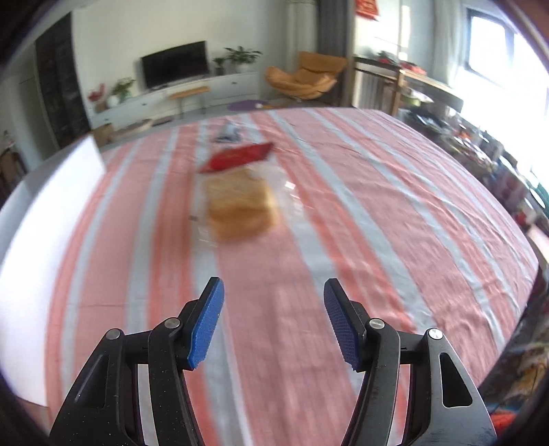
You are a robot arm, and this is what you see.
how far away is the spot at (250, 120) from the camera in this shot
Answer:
That's 48.0 centimetres.
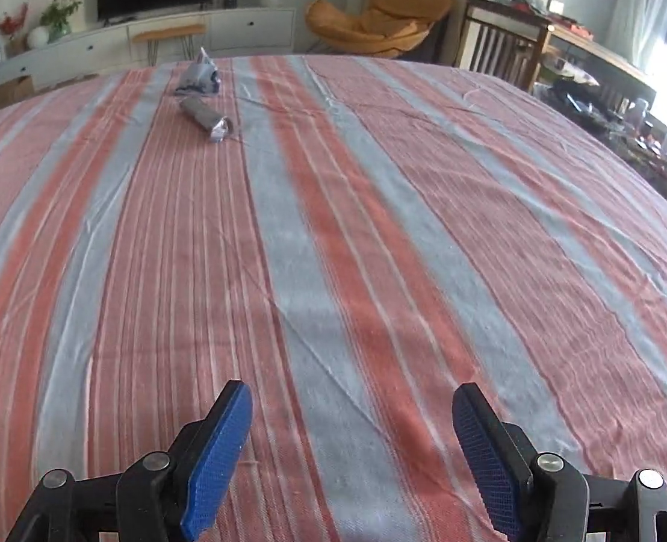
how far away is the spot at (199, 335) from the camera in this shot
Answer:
That's 14.6 centimetres.
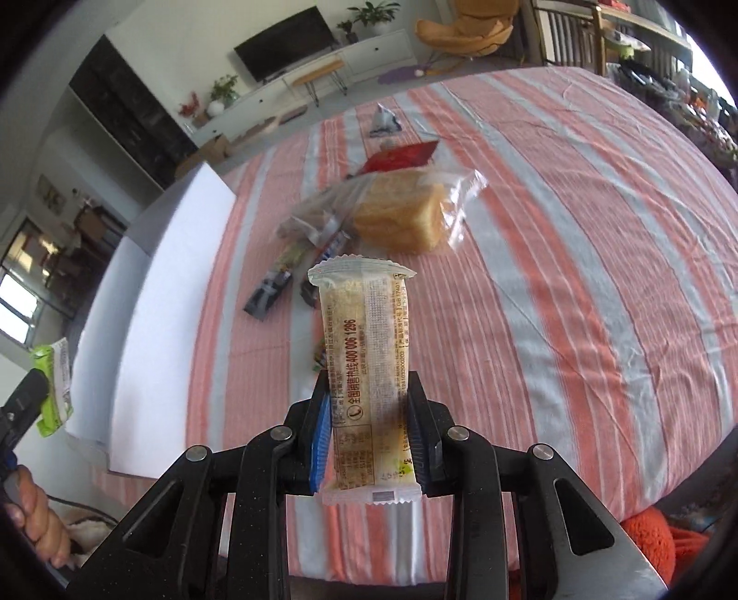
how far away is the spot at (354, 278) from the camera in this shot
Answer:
That's 10.4 centimetres.
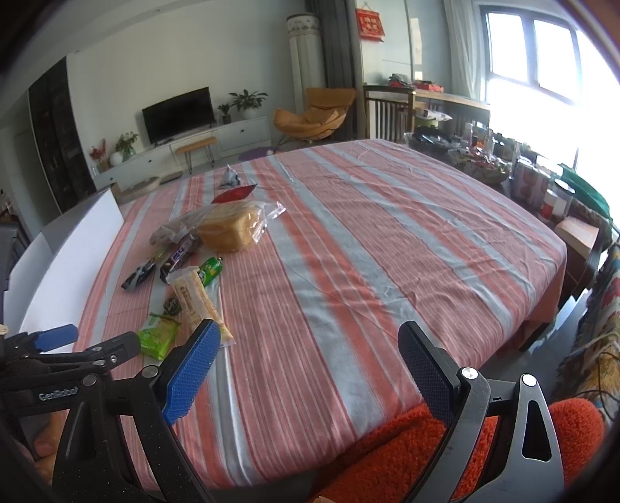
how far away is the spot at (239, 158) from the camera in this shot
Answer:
That's 244.8 centimetres.
